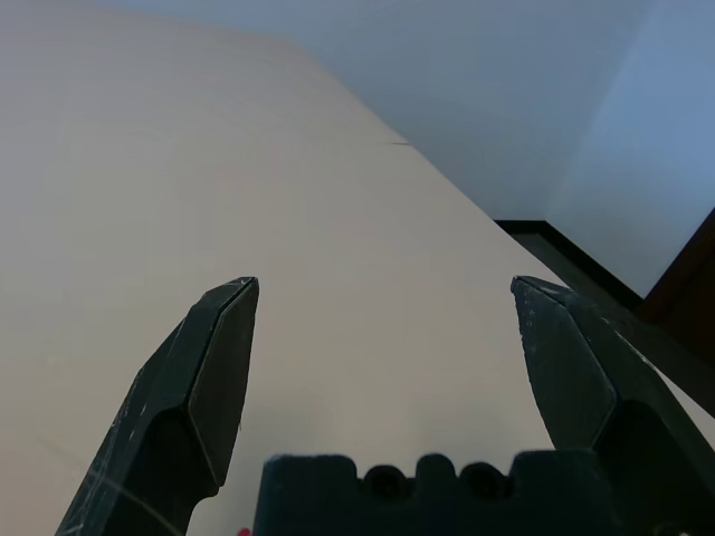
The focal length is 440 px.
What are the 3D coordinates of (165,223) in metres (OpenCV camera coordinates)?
(-0.116, -0.027, 0.276)

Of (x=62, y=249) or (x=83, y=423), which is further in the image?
(x=62, y=249)

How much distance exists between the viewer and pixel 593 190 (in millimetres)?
1860

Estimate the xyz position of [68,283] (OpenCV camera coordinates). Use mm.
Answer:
(-140, 8, 217)

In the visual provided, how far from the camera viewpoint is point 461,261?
11.98 inches

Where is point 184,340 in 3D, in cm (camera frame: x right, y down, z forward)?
(-3.4, 1.5, 8.9)

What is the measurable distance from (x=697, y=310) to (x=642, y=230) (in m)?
0.353

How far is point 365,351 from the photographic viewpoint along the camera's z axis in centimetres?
21.6

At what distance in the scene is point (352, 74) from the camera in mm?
1298

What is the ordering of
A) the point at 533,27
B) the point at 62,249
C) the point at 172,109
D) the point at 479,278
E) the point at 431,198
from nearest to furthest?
the point at 62,249 → the point at 479,278 → the point at 431,198 → the point at 172,109 → the point at 533,27

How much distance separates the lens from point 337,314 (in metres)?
0.235

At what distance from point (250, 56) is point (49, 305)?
0.658 m

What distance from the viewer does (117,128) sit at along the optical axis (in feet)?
1.256

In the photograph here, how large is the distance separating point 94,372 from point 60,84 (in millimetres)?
413

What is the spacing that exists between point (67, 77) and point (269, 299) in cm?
42.4

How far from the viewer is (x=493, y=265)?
308mm

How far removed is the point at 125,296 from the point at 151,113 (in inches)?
11.17

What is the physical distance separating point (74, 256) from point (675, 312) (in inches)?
77.36

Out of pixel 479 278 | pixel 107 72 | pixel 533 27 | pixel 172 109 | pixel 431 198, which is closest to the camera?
pixel 479 278

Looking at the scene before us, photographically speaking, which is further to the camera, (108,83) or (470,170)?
(470,170)

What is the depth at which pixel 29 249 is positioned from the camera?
231 mm

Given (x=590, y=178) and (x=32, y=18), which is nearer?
(x=32, y=18)

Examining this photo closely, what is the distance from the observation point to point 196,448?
83 mm
